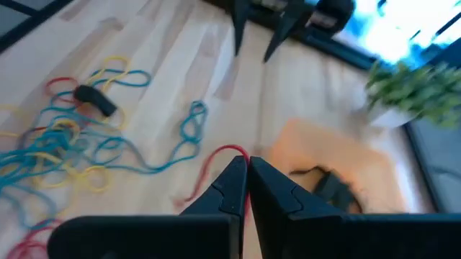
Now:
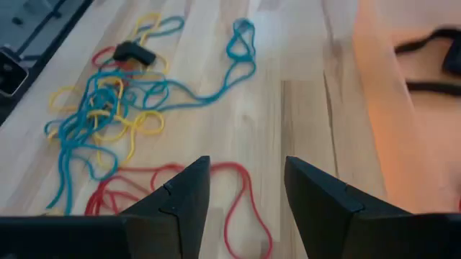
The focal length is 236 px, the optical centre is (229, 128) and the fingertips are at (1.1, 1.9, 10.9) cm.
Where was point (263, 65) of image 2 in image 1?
[205, 151]
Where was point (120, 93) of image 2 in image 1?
[74, 139]
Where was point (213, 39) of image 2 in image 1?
[171, 111]
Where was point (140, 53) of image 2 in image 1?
[101, 103]
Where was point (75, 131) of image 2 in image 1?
[14, 167]
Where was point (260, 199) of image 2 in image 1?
out of view
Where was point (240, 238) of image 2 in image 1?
out of view
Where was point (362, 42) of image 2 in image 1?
[277, 154]
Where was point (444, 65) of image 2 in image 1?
[315, 191]
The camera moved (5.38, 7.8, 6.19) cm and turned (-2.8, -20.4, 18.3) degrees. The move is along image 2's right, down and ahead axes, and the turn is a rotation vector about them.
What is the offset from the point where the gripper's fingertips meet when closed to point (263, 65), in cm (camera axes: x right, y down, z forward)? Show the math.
Match in image 1: (205, 151)
Lens distortion: small
Without the rotation = (205, 151) rotated by (2.8, 20.4, -18.3) degrees = (296, 133)
Parallax in y = 133 − 65 = 68 px
Pixels from centre = 133 − 128 = 5 px
Depth = (focal length × move down − pixels from centre × move ahead) ÷ parallax = (236 × 7.8 − 5 × 6.19) ÷ 68 = (1840.8 − 30.95) ÷ 68 = 1809.85 ÷ 68 = 26.6 cm
Right of the camera = (x − centre x) × depth ÷ focal length = (263 − 229) × 26.6 ÷ 236 = 3.8 cm
Down from the camera = (y − centre y) × depth ÷ focal length = (65 − 128) × 26.6 ÷ 236 = -7.1 cm
From the fingertips = (right, down, depth) − fingertips = (3.8, -7.1, 26.6) − (1.1, 1.9, 10.9) = (2.7, -9.0, 15.7) cm
Between the fingers? no
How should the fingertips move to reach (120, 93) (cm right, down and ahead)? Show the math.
Match in image 1: (74, 139)
Lens distortion: small
Without the rotation = (74, 139) rotated by (2.8, 20.4, -18.3) degrees = (182, 156)
Parallax in y = 156 − 93 = 63 px
Pixels from centre = 156 − 128 = 28 px
Depth = (focal length × move down − pixels from centre × move ahead) ÷ parallax = (236 × 7.8 − 28 × 6.19) ÷ 63 = (1840.8 − 173.32) ÷ 63 = 1667.48 ÷ 63 = 26.5 cm
Right of the camera = (x − centre x) × depth ÷ focal length = (120 − 229) × 26.5 ÷ 236 = -12.2 cm
Down from the camera = (y − centre y) × depth ÷ focal length = (93 − 128) × 26.5 ÷ 236 = -3.9 cm
From the fingertips = (right, down, depth) − fingertips = (-12.2, -3.9, 26.5) − (1.1, 1.9, 10.9) = (-13.3, -5.8, 15.6) cm
Between the fingers? no
